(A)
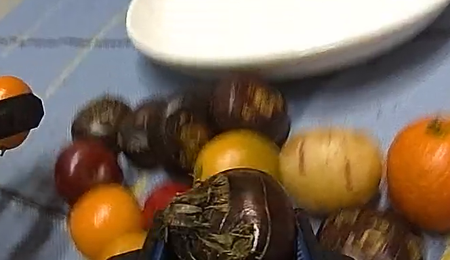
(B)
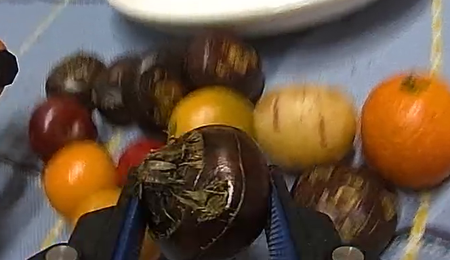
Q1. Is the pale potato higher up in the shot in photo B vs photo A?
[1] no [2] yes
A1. [2]

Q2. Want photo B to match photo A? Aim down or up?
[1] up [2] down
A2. [1]

